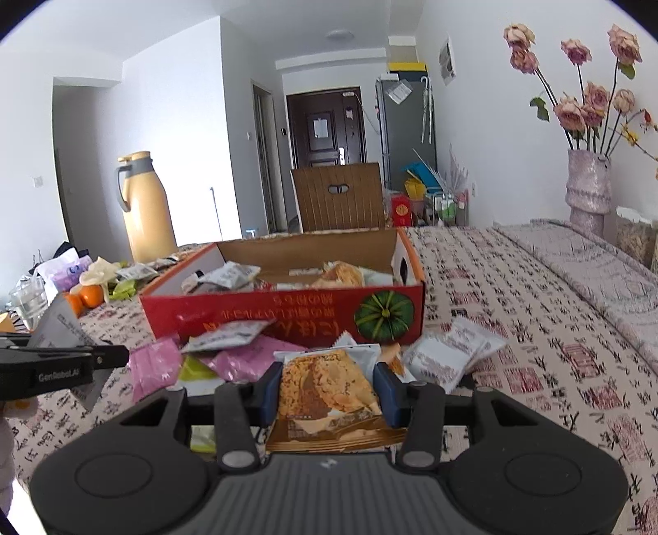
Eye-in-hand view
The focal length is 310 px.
Estimate, in the real 3D scene, the distance from the point at (550,177) to the orange cracker packet at pixel (325,387).
approx. 1186 millimetres

how far behind the box at pixel (288,317), depth-wise, is the point at (393,243)?
approx. 178 millimetres

Compared with the point at (550,177), is the orange cracker packet at pixel (325,387) closer to the camera? Yes or no?
yes

need distance the point at (393,243) to the point at (308,171)
approx. 906 millimetres

Depth reading at the point at (370,405)?
approx. 108 millimetres

Can you estimate how far the box at pixel (288,317) is from the point at (199,115)?
approx. 3001 millimetres

Could you check if the point at (308,171) is closer to the camera than 700 millimetres? Yes or no?
no

Is the separation between the point at (199,115) and the camera under 4000 millimetres? Yes or no?
yes

